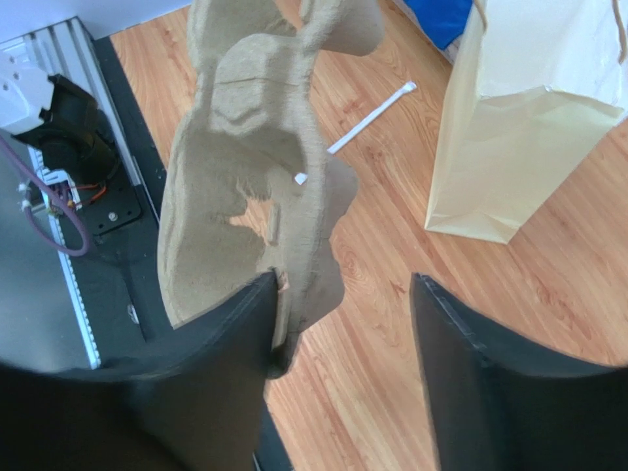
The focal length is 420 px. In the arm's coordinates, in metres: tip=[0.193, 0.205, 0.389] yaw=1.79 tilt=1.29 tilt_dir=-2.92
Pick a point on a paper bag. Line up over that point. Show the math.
Paper bag: pixel (538, 90)
Spot straight below the gripper: (346, 374)
Gap right in the image ≈ 0.141 m
Gap up in the image ≈ 0.176 m
Image right, in the arm's axes = (cos(yaw), sin(yaw)) = (cos(1.79), sin(1.79)) = (-0.217, 0.976)
Image up, in the arm's axes = (-sin(yaw), cos(yaw)) = (-0.976, -0.217)
Move = gap right * image right + gap up * image up = 0.141 * (-0.217, 0.976) + 0.176 * (-0.976, -0.217) = (-0.202, 0.099) m
Target = tip + move = (0.193, 0.205) + (-0.202, 0.099) = (-0.009, 0.304) m
Length of the move = sqrt((-0.202)^2 + 0.099^2) = 0.225 m
Lined up already (within 0.02 m)? 0.225 >= 0.02, so no
